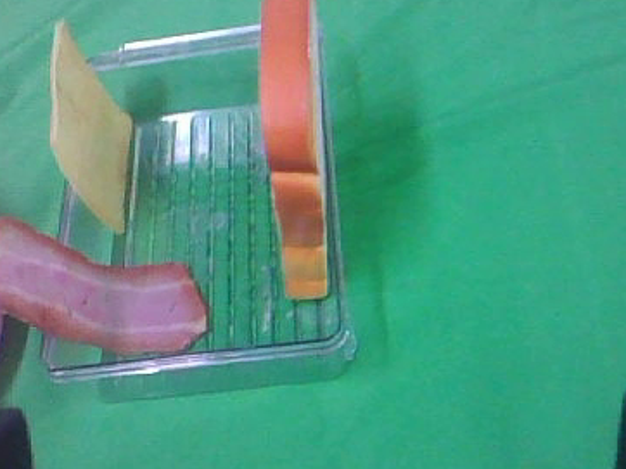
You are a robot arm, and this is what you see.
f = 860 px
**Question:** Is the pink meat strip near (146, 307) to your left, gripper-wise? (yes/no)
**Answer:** Yes

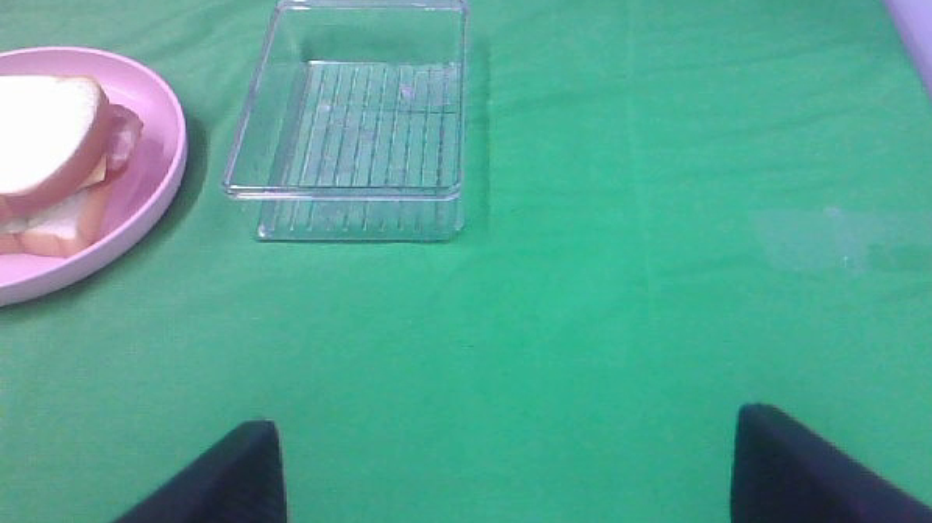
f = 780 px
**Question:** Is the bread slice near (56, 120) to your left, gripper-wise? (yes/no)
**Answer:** Yes

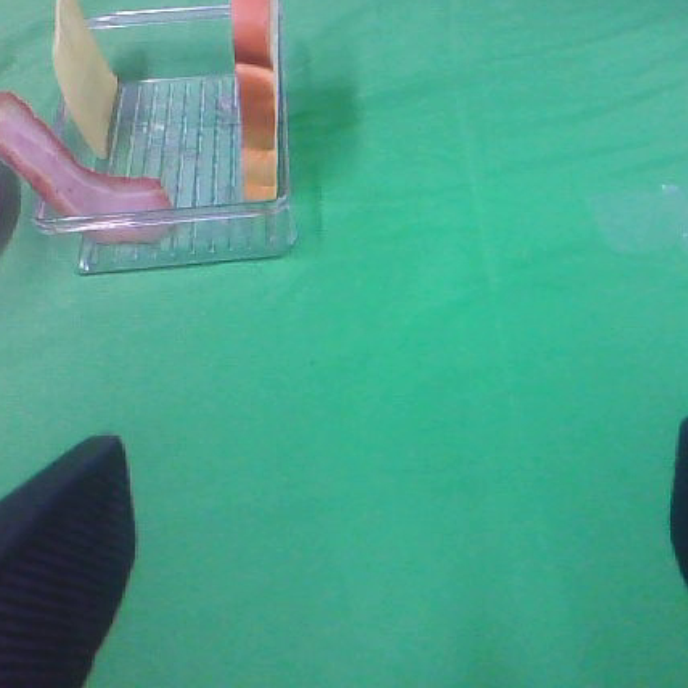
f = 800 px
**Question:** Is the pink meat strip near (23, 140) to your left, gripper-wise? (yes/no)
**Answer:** Yes

